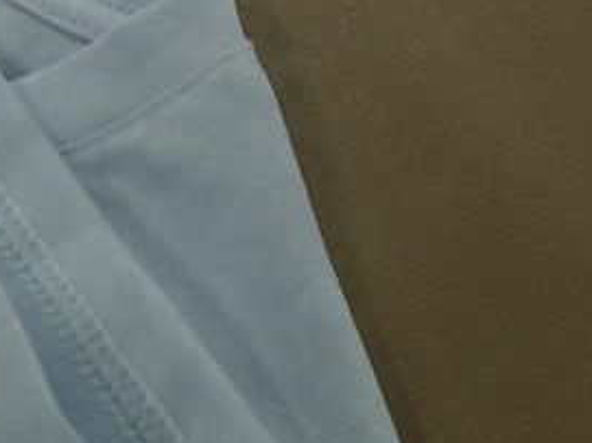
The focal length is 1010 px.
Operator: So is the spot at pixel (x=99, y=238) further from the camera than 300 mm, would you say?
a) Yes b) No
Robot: b
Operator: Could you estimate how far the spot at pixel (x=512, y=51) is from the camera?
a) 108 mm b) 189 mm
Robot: b
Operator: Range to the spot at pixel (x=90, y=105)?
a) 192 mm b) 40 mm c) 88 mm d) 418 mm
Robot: a
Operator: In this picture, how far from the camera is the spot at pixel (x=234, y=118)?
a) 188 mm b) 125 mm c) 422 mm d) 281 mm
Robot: a
